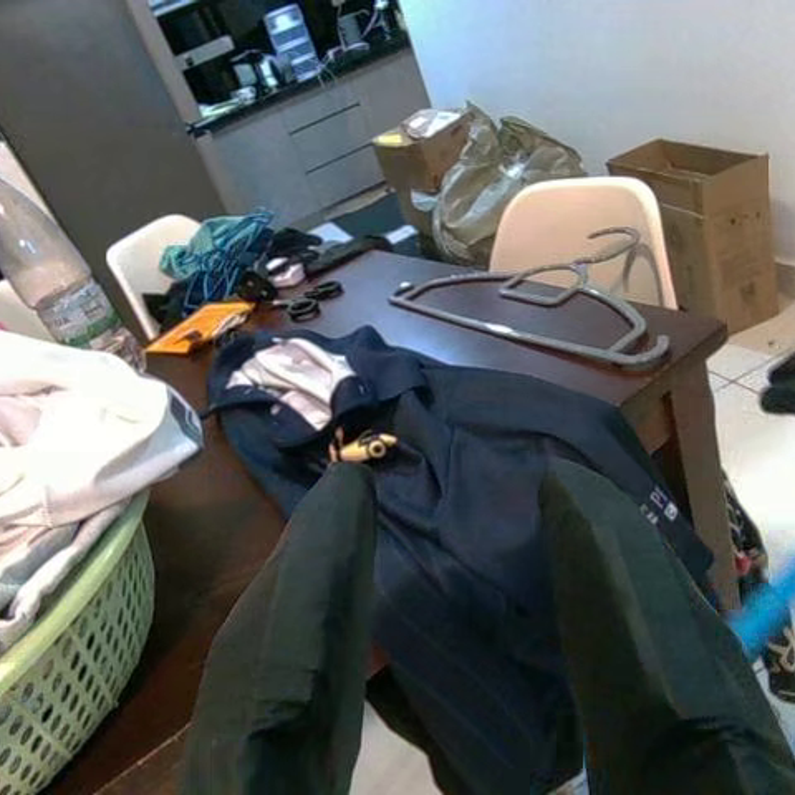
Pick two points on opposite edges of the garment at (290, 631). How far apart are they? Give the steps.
Actual size ≈ 1.7 cm
Edge pixels: (223, 624), (368, 639)
Size in the image = √((368 − 223)² + (639 − 624)²) = 146 px
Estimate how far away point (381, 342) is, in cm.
55.9
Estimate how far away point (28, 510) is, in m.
0.302
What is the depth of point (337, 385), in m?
0.469
